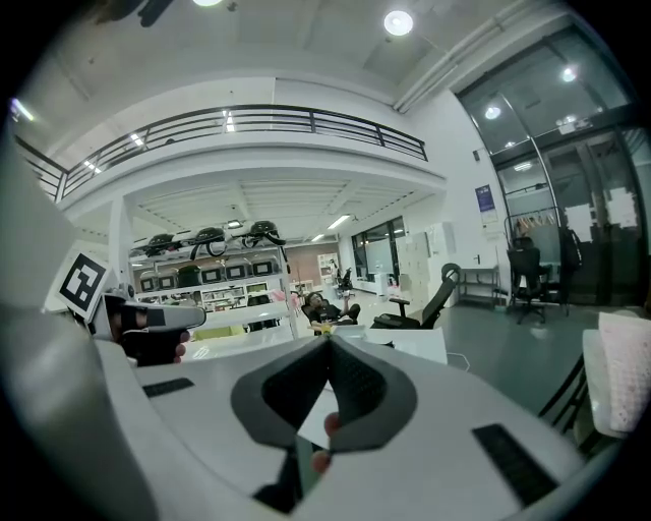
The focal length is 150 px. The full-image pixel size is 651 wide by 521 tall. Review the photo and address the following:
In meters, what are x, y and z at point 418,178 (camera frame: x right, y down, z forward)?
(1.553, -1.469, 2.285)

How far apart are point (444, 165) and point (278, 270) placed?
3752 mm

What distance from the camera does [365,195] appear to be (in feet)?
11.038

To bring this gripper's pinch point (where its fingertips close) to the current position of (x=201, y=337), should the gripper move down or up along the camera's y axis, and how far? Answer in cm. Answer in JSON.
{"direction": "down", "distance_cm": 108.2}

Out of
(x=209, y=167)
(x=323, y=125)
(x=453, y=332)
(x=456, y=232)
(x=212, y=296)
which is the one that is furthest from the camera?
(x=212, y=296)

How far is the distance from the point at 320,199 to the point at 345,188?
0.687m

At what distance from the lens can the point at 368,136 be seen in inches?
87.69

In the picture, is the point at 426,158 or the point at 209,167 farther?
the point at 426,158

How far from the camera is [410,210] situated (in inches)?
140.18

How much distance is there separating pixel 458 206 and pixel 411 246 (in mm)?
1322

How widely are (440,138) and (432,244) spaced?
2342 millimetres

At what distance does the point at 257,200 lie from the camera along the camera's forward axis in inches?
107.21

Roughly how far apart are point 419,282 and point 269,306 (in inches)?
120.39

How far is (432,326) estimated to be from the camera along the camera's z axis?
1.173 meters

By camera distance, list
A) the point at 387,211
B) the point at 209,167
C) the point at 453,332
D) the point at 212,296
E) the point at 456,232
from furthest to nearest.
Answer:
the point at 212,296, the point at 387,211, the point at 456,232, the point at 453,332, the point at 209,167

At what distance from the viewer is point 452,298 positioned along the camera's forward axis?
2.434 meters

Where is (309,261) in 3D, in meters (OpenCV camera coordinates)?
(-0.802, -0.046, 6.057)

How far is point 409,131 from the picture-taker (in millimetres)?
2738

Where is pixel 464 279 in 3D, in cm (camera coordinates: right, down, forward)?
(264.9, 33.7, 245.6)

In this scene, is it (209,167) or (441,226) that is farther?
(441,226)

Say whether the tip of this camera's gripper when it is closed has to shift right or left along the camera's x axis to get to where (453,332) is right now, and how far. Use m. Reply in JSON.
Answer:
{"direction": "right", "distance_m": 1.707}

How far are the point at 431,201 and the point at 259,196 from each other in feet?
11.849

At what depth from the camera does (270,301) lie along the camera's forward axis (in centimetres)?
222.7

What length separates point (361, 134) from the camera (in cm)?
217.5

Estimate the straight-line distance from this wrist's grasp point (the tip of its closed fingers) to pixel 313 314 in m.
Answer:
2.199

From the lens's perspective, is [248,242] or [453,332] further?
[453,332]

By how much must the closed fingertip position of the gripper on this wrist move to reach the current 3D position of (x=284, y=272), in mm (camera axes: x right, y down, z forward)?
(-484, 55, 1506)
